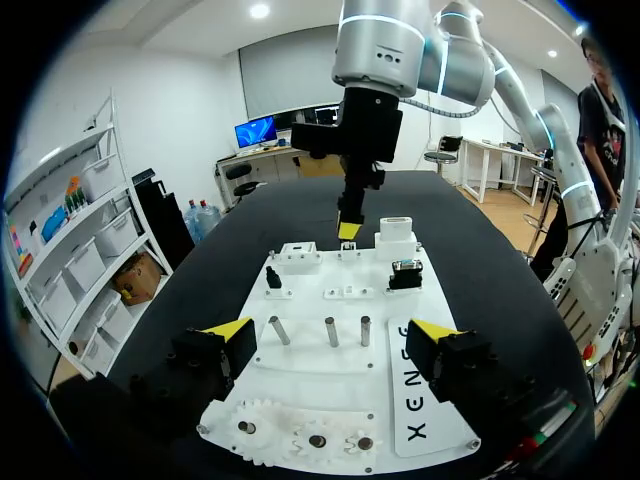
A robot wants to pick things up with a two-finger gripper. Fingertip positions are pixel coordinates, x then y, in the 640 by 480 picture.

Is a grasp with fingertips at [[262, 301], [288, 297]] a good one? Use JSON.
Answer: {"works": false, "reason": "misses"}

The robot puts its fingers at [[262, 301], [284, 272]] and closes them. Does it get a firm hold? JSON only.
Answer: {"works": true}

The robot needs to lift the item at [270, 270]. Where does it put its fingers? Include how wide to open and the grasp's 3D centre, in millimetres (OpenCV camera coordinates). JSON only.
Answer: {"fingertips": [[264, 287], [288, 284]], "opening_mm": 33, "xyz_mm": [-68, 53, 260]}

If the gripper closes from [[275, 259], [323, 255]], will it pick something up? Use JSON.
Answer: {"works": true}

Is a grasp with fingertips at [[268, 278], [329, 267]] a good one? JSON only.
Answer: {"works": false, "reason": "misses"}

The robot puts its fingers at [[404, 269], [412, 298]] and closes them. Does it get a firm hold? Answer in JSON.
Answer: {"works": true}

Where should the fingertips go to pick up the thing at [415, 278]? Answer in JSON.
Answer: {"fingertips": [[384, 289], [425, 276]]}

